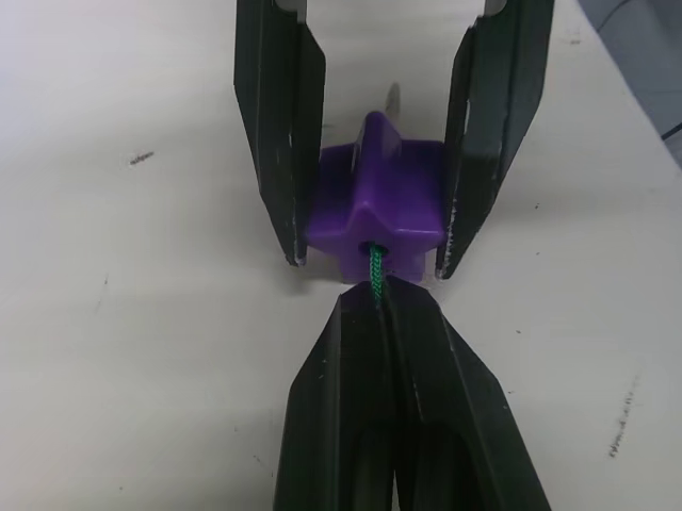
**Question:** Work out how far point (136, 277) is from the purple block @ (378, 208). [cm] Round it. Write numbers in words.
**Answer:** Seven centimetres

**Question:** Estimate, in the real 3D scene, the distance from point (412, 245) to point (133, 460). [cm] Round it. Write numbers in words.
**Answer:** Eight centimetres

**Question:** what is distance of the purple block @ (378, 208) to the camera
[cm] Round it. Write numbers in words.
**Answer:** Nine centimetres

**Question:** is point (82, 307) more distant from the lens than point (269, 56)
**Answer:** Yep

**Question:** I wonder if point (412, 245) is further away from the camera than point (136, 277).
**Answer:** Nope

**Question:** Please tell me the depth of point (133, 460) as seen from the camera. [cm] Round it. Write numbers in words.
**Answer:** Nine centimetres

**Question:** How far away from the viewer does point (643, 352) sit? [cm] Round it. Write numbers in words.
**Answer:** Ten centimetres

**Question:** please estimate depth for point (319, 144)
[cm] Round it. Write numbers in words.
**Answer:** Ten centimetres

